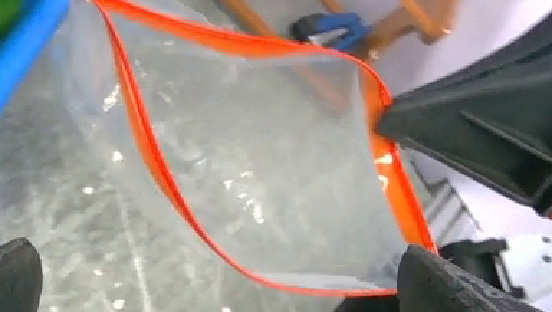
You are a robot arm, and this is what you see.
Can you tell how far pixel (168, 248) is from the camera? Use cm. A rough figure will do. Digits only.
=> 52
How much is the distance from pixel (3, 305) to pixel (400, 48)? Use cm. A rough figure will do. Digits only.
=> 82
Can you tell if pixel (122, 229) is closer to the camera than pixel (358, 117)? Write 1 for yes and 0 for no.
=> 0
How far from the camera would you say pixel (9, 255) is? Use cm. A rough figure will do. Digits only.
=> 13
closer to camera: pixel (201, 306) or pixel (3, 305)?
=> pixel (3, 305)
